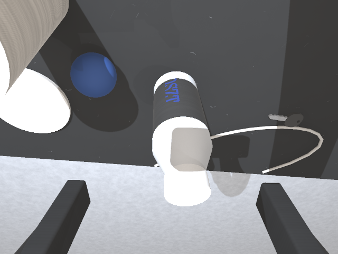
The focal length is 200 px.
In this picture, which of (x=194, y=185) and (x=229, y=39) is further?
(x=229, y=39)

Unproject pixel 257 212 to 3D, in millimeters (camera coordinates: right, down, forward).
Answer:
(1044, 1006, 2434)

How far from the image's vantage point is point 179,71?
20.9 centimetres

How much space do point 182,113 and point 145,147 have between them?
0.454ft

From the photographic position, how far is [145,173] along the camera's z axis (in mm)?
1852

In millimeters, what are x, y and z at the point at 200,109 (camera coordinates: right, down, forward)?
(26, -14, 173)

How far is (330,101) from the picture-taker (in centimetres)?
24.3

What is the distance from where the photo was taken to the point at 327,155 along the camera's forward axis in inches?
12.18

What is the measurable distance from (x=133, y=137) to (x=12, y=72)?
18.5 centimetres

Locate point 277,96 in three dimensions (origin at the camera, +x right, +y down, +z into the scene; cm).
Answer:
(12.4, -3.5, 23.5)

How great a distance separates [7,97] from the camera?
21.7 cm

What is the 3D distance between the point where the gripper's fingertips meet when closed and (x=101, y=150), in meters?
0.21

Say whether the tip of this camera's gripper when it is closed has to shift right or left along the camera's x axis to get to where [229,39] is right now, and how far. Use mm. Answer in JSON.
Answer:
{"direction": "right", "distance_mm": 54}

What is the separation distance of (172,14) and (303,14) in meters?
0.12

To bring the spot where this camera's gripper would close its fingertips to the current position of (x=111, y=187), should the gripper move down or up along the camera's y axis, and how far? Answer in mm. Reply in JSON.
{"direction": "down", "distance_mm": 554}

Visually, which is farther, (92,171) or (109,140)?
(92,171)

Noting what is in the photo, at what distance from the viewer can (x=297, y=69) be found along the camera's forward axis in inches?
8.43

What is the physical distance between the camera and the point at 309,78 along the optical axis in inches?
8.71

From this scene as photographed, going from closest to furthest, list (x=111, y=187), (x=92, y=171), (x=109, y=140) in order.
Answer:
1. (x=109, y=140)
2. (x=92, y=171)
3. (x=111, y=187)

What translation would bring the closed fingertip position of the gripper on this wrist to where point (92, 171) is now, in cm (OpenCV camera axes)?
(-67.7, 36.4, 171.2)

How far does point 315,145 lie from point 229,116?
0.15 meters

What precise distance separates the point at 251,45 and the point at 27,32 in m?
0.18

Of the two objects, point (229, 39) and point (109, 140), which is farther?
point (109, 140)

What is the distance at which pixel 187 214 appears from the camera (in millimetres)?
2399

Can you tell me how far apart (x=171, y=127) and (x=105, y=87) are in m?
0.07

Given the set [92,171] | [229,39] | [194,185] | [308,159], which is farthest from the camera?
[92,171]

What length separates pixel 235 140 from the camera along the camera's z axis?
279 mm
